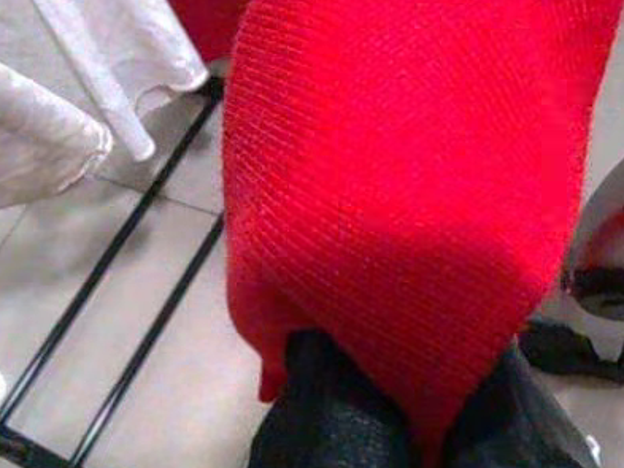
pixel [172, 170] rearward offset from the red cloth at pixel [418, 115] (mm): 985
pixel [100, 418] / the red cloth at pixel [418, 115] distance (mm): 906
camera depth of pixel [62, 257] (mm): 1023
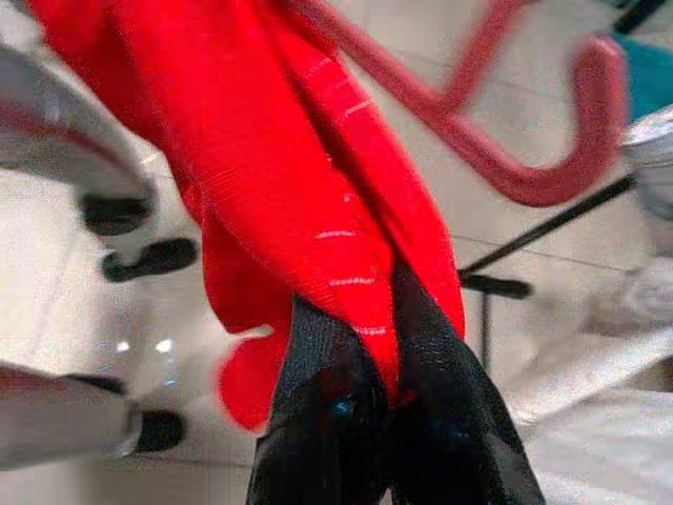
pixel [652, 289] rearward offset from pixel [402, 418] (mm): 357
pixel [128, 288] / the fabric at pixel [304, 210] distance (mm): 826
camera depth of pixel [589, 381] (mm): 439
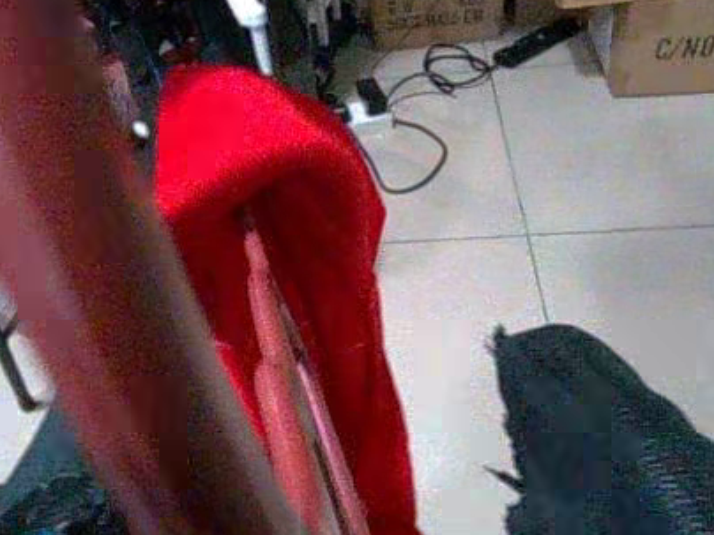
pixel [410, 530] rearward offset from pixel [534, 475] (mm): 69
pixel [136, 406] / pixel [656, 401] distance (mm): 54
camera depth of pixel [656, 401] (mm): 78
